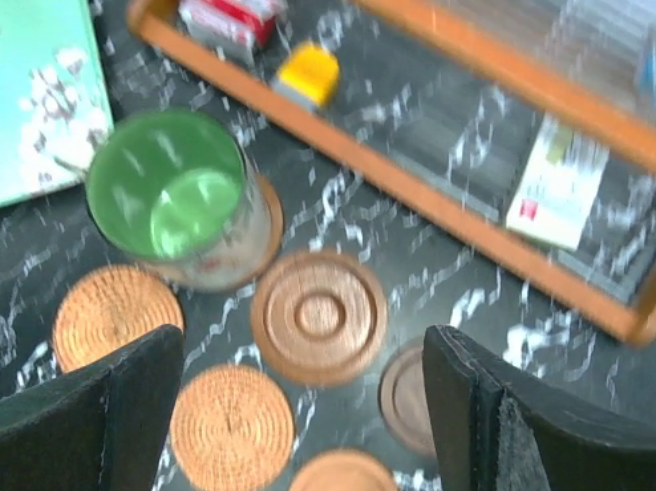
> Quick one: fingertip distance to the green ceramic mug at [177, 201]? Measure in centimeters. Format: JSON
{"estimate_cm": 30.3}
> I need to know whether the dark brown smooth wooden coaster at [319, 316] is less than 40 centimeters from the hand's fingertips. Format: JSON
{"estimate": true}
